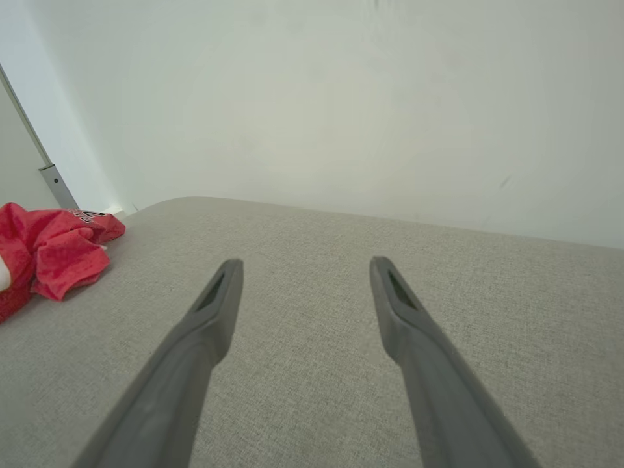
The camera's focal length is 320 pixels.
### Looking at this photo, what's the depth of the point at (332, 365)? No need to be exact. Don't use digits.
Two hundred fourteen millimetres.

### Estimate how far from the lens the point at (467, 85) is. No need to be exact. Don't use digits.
Four hundred fifteen millimetres.

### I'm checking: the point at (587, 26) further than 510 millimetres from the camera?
No.

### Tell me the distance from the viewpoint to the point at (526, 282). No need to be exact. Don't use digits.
Two hundred sixty-two millimetres.

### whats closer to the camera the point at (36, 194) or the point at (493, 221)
The point at (493, 221).

